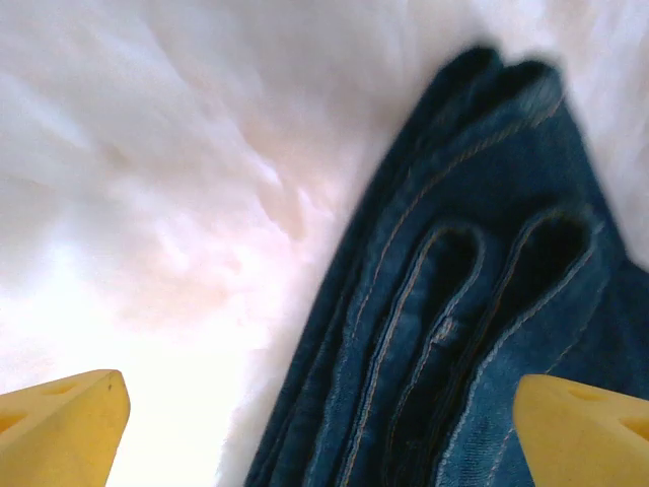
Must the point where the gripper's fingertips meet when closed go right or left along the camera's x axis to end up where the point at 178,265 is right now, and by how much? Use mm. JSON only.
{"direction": "left", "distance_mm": 53}

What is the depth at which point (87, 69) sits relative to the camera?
129 millimetres

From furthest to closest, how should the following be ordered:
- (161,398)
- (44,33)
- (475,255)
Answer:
(475,255)
(161,398)
(44,33)

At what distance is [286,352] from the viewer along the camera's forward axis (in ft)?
0.570

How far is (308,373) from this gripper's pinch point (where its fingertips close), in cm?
8.0

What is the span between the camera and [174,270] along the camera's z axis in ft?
0.489

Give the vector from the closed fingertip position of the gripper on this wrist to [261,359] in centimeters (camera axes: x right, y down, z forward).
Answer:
(-2.5, 1.3, 7.5)

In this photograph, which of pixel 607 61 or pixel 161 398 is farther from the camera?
pixel 607 61

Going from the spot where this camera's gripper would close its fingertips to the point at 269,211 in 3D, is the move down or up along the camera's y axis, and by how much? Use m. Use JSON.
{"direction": "up", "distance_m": 0.049}

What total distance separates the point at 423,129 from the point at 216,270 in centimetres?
10.9

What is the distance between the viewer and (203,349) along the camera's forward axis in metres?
0.158

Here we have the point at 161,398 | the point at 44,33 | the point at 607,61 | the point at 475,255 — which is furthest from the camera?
the point at 607,61

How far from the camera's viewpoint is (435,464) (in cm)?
15.1

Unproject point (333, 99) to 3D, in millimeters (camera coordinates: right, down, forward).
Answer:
(6, -61, 167)

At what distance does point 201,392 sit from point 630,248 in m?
0.297

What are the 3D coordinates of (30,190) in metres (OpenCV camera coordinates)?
(-0.092, -0.018, 0.127)

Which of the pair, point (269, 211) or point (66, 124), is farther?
point (269, 211)

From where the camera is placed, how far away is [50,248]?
131mm

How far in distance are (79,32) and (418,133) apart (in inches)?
5.29

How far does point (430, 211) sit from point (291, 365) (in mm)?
92

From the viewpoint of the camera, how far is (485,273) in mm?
172

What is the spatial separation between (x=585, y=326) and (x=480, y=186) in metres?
0.081

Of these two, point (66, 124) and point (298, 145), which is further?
point (298, 145)

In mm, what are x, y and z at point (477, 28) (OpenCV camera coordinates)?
(78, -107, 194)

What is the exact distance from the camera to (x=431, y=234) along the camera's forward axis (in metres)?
0.178

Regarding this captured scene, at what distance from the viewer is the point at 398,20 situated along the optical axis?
175mm

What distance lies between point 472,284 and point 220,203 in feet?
0.361
